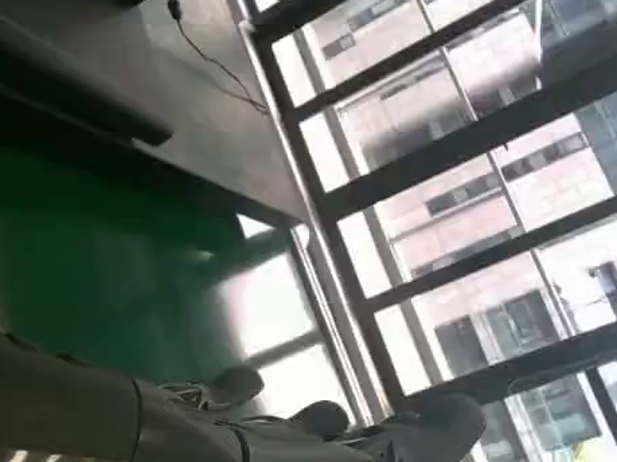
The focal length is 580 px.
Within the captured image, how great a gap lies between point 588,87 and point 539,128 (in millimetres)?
305

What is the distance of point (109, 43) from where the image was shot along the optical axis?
54.7cm

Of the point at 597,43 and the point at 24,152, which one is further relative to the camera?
the point at 597,43

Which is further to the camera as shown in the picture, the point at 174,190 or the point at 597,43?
the point at 597,43

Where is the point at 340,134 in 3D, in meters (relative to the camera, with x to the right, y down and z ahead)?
(0.203, -0.591, 3.643)

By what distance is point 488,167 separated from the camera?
323.3 cm

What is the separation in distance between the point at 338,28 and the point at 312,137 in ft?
2.374

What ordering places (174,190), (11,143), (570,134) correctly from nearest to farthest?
(11,143)
(174,190)
(570,134)

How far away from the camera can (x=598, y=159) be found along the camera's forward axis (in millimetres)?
3008

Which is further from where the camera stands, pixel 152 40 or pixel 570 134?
pixel 570 134

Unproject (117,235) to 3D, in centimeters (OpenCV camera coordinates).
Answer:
(-18.6, 0.5, 57.4)

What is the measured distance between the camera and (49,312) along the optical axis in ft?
1.473

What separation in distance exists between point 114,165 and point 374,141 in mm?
3050

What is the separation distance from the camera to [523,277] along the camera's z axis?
3.086 metres

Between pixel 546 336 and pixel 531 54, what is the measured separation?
155.4cm

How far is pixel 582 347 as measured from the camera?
2.858 meters

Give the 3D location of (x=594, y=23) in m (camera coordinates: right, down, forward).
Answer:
(1.533, -1.110, 3.113)

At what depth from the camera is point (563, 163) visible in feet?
10.087

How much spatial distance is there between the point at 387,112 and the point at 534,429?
2000 mm

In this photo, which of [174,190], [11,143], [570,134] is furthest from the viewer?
[570,134]

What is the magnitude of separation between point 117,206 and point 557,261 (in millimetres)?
2875

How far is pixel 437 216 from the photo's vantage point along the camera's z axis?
10.858 ft

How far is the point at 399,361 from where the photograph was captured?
129.44 inches
